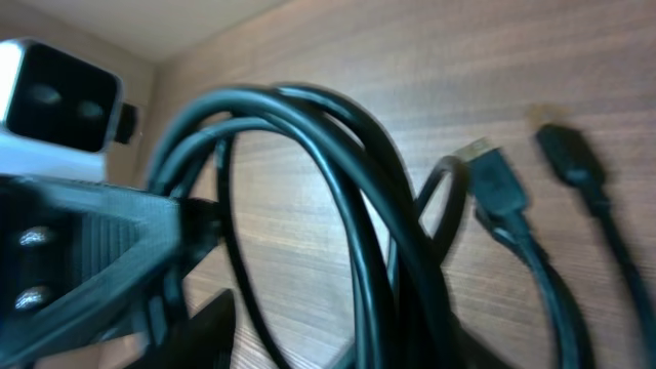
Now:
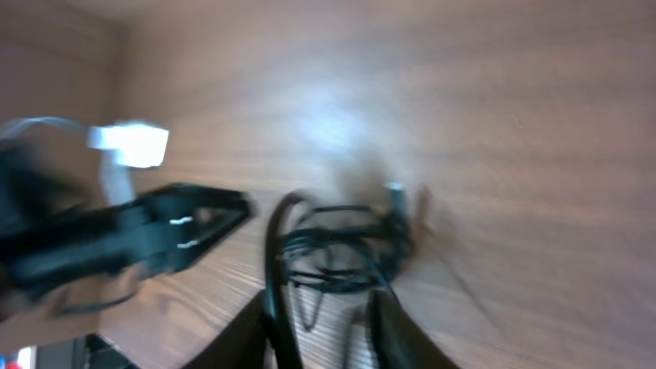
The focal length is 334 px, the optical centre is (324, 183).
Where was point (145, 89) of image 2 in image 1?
hidden
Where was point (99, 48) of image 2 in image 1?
[138, 86]
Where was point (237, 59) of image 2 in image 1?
hidden
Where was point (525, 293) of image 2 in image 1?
out of view
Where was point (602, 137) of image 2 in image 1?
out of view
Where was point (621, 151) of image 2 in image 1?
out of view
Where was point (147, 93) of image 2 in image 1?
hidden
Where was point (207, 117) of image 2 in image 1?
[240, 163]
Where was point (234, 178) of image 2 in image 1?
[264, 234]
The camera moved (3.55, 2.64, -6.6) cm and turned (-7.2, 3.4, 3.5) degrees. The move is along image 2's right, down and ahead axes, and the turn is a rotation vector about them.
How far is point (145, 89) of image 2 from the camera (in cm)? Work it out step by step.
Same point in image 1: hidden, so can't triangulate
Depth by eye ≈ 73.2 cm
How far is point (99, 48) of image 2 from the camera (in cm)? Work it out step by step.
Same point in image 1: (138, 86)
Lens distortion: small
With the camera's turn undone = (138, 86) rotated by (7.2, -3.4, -3.5) degrees = (94, 47)
Shift in x = 94 − 99 = -5 px, too small to triangulate
Depth by eye ≈ 80.7 cm
